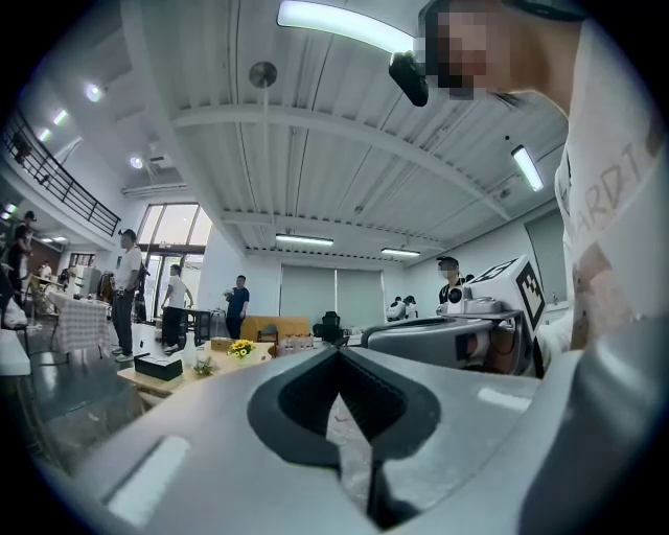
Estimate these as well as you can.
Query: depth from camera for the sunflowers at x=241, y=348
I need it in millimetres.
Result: From where the picture was taken, the sunflowers at x=241, y=348 is about 911 mm away.
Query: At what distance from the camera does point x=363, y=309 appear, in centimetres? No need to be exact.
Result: In this image, the depth of point x=363, y=309 is roughly 509 cm.
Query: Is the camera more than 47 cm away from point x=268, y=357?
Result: yes
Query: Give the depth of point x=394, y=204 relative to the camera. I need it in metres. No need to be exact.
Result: The z-distance from the camera to point x=394, y=204 is 2.57 m.
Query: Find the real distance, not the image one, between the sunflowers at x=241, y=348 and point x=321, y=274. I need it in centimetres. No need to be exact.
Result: The straight-line distance between the sunflowers at x=241, y=348 and point x=321, y=274 is 417 cm.
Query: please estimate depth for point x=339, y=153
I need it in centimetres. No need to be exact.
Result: The distance between the lens and point x=339, y=153 is 165 cm.
